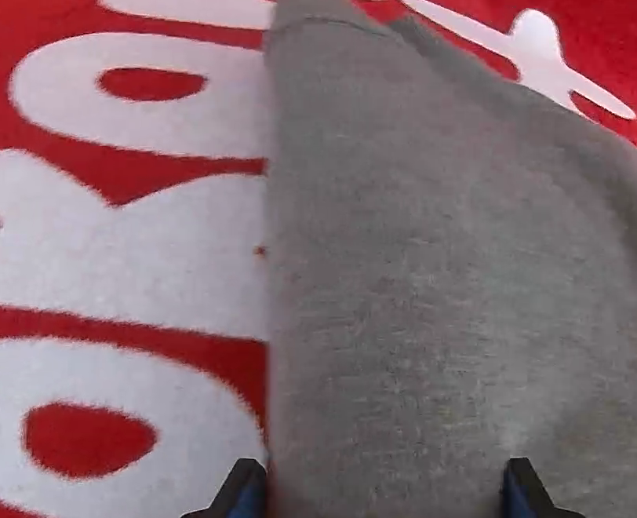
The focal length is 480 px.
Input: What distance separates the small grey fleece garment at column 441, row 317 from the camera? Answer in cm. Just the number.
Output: 11.6
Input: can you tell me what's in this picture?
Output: a piece of grey cloth is lying on a red surface with big white lettering or shapes, with dark gripper tips at the bottom edge.
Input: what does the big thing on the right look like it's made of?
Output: it looks like it's made of soft woven or knit fabric.
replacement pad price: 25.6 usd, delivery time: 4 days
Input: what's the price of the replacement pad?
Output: 25.6 usd
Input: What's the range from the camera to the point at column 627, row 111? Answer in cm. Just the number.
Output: 29.4
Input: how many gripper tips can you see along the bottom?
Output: there are two gripper tips.
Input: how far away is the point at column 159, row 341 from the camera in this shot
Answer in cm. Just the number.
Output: 15.3
